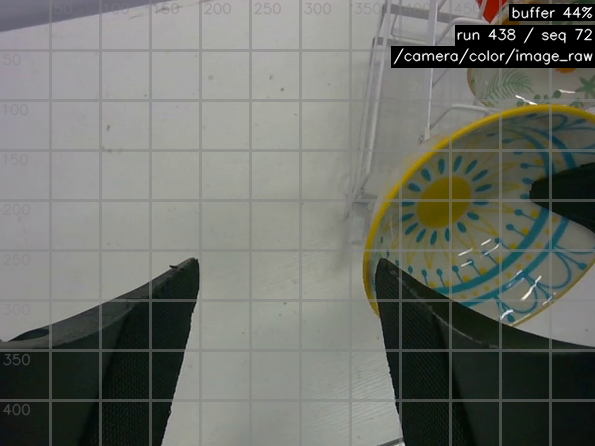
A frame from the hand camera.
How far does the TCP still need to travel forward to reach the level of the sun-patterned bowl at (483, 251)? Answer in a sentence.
Only counting the approach direction, the sun-patterned bowl at (483, 251) is forward of the fingertip plane by 4.3 centimetres.

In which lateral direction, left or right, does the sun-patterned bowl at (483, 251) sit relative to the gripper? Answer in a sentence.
Relative to my fingers, the sun-patterned bowl at (483, 251) is on my right.

